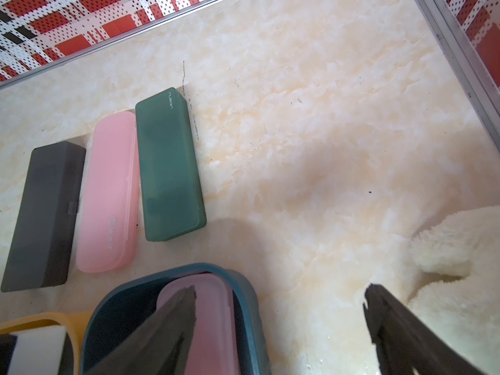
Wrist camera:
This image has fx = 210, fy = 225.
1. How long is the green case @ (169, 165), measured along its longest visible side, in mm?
206
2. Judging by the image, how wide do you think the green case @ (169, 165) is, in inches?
3.2
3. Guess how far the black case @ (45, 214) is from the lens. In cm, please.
30.4
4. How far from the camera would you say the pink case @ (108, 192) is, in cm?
30.5
